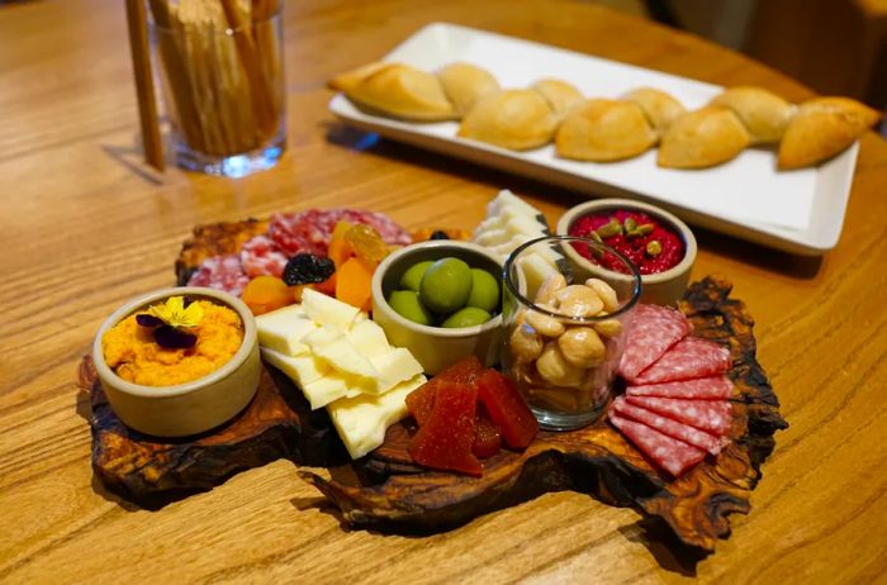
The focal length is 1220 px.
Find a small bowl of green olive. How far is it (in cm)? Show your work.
Pixel: (441, 301)
Edge pixels: (379, 265), (501, 338)
Span in pixels = √((501 - 379)² + (338 - 265)²) = 142 px
Actual span ≈ 6.8 cm
Depth = focal length × actual span / span in pixels = 1220 × 6.8 / 142 = 58.4 cm
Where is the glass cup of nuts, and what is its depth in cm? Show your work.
Pixel: (565, 327)
Edge pixels: (560, 428), (570, 236)
Span in pixels = √((570 - 560)² + (428 - 236)²) = 192 px
Actual span ≈ 8.7 cm
Depth = focal length × actual span / span in pixels = 1220 × 8.7 / 192 = 55.3 cm
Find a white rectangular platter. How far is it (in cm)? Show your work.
Pixel: (641, 179)
Edge pixels: (387, 57), (843, 220)
Span in pixels = √((843 - 387)² + (220 - 57)²) = 484 px
Actual span ≈ 29.9 cm
Depth = focal length × actual span / span in pixels = 1220 × 29.9 / 484 = 75.4 cm
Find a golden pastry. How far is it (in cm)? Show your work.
Pixel: (397, 91)
Edge pixels: (333, 79), (454, 108)
Span in pixels = √((454 - 333)² + (108 - 79)²) = 124 px
Actual span ≈ 8.0 cm
Depth = focal length × actual span / span in pixels = 1220 × 8.0 / 124 = 78.7 cm
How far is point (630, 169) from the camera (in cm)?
76.1
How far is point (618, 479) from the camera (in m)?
0.562
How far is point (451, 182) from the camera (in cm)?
77.9
